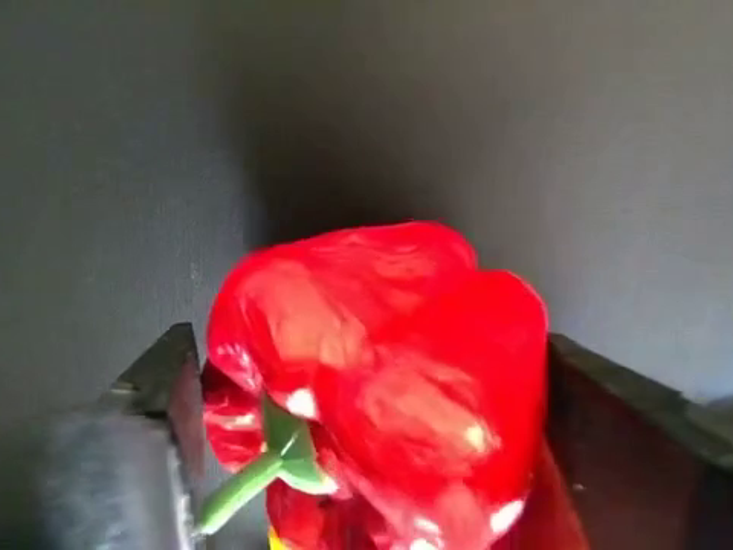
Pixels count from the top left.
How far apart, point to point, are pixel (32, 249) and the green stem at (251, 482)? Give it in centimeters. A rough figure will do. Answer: Close to 12 cm.
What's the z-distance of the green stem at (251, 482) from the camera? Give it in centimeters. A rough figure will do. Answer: Close to 10 cm.
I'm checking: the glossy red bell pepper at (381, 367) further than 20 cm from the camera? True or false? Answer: False
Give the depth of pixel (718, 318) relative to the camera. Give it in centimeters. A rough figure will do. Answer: 17 cm from the camera.
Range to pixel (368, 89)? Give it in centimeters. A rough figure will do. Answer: About 14 cm.
